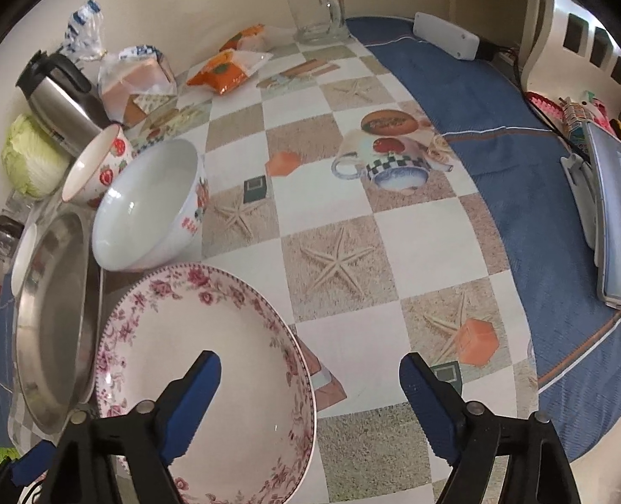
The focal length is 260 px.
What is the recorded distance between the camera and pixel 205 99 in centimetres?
29.5

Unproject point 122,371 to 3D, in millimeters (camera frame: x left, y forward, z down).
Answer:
(154, 153, 92)

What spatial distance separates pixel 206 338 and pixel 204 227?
0.092m

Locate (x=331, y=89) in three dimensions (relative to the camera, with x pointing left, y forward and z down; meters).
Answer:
(-0.023, 0.244, -0.179)

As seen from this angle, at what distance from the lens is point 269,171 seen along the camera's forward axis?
210 millimetres

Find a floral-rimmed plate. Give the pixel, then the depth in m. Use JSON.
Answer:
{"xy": [247, 365], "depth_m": 0.146}

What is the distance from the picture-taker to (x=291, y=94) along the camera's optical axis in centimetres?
25.4

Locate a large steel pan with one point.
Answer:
(53, 322)

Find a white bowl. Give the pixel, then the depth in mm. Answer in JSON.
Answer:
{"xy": [147, 204], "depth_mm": 194}

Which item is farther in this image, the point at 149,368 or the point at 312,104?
the point at 312,104

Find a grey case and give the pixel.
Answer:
(612, 220)

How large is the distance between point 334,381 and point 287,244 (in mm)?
96

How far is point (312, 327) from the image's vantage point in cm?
15.4

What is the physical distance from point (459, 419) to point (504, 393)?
0.336 ft

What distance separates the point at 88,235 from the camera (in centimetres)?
15.3

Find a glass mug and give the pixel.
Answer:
[315,14]

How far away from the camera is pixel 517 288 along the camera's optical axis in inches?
5.31

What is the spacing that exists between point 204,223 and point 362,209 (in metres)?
0.127

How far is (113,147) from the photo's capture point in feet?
0.668

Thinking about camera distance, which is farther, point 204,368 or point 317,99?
point 317,99

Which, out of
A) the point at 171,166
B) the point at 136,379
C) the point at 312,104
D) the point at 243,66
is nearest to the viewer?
the point at 136,379

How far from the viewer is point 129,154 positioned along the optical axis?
0.779ft

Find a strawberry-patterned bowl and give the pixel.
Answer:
(95,165)
